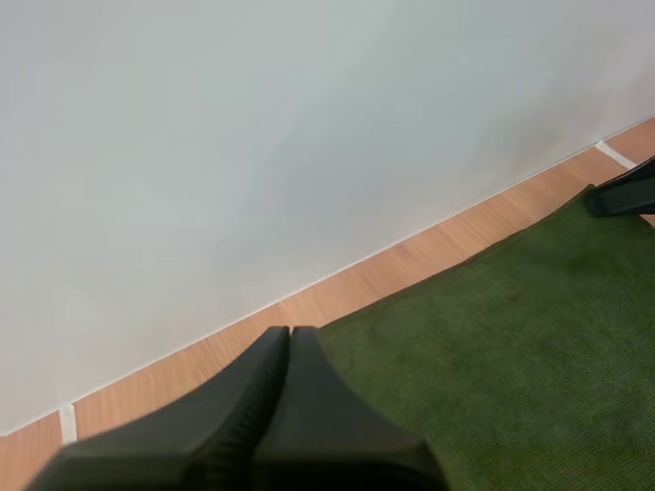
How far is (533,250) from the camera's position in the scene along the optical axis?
0.381 meters

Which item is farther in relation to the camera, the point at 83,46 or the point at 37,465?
the point at 37,465

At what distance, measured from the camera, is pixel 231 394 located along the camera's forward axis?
7.6cm

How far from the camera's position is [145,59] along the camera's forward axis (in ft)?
0.594

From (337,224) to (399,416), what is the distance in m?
0.161

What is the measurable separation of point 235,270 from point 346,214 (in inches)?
4.04

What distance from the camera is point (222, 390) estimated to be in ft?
0.256

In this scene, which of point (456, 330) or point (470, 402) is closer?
point (470, 402)

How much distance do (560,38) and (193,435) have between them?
36.8cm

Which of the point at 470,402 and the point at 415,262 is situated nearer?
the point at 470,402

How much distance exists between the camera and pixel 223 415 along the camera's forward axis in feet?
0.217

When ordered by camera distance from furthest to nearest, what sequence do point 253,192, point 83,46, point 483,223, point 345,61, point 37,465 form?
1. point 483,223
2. point 37,465
3. point 253,192
4. point 345,61
5. point 83,46

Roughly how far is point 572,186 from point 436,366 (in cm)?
26.1

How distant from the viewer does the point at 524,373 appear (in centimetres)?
31.4

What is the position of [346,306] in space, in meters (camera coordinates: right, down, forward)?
(0.011, 0.059, 0.371)

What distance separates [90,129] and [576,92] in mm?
398

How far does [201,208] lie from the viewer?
0.855 ft

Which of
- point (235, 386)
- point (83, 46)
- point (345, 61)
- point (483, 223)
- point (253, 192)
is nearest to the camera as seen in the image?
point (235, 386)

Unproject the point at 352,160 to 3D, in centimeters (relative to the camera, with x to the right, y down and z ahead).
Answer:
(1.3, -6.1, 29.5)

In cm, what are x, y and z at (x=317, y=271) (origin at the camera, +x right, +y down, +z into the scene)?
(-1.6, 2.7, 38.0)

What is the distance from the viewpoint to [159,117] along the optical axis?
0.667 feet

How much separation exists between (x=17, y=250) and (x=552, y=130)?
44.7 cm

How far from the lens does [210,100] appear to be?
0.210 metres
